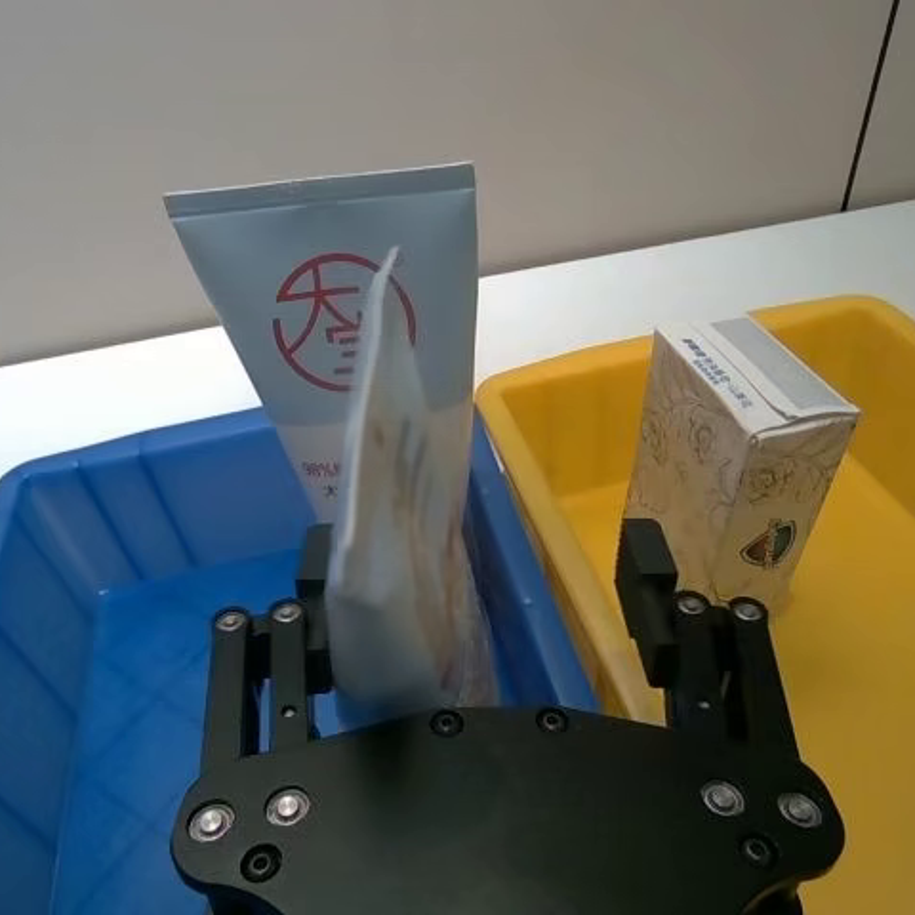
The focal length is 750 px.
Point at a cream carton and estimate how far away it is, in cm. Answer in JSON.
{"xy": [746, 429], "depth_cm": 20.1}
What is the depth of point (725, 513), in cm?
22.2
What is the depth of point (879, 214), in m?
0.552
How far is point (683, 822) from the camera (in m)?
0.105
